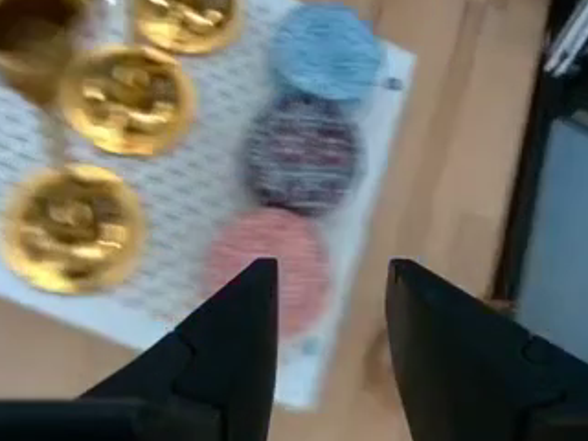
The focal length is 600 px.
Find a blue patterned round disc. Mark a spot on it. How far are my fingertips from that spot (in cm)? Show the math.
Where the fingertips would meet: at (330, 284), depth ≈ 11.0 cm
Blue patterned round disc: at (326, 46), depth ≈ 33.1 cm
Forward = object depth - fingertip depth = 33.1 - 11.0 = 22.1 cm
Right of the fingertips ≈ 1.8 cm
Down from the fingertips ≈ -9.3 cm
Distance = sqrt(forward^2 + right^2 + down^2) = sqrt(22.1^2 + 1.8^2 + (-9.3)^2) = 24.0 cm
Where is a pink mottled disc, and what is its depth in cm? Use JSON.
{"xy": [272, 232], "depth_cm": 28.8}
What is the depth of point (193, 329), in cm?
7.5
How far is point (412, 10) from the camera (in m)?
0.600
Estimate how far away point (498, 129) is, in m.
0.582
